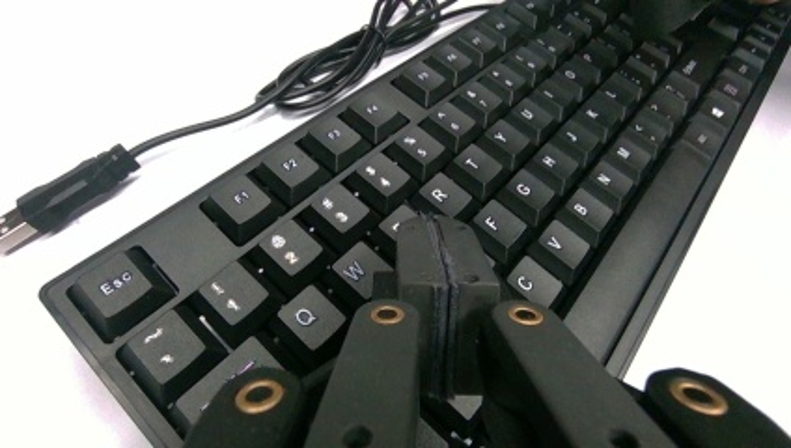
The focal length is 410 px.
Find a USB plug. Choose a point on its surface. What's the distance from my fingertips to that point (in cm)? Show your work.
Where the fingertips would meet: pixel (430, 250), depth ≈ 11.4 cm
USB plug: pixel (51, 204), depth ≈ 12.3 cm
Ahead = object depth − fingertip depth = 12.3 − 11.4 = 0.9 cm
Right of the fingertips ≈ -11.5 cm
Down from the fingertips ≈ -1.3 cm
Total distance = √(ahead² + right² + down²) = √(0.9² + (-11.5)² + (-1.3)²) = 11.6 cm
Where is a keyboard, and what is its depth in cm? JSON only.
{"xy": [553, 129], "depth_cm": 16.2}
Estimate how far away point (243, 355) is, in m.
0.098
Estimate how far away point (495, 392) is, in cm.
6.7
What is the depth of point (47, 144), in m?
0.146
